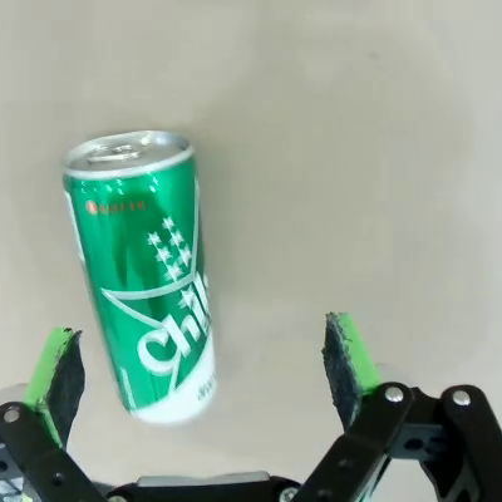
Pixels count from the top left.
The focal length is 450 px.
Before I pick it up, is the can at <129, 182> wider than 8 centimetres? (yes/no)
No.

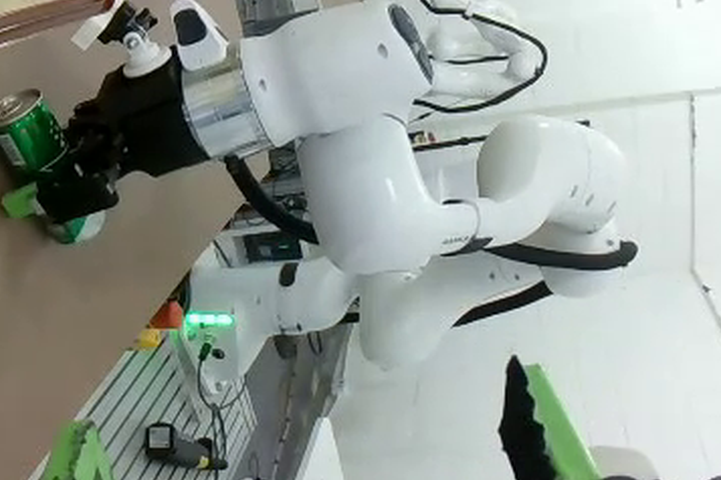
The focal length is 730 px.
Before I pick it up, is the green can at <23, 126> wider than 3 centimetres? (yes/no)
Yes.

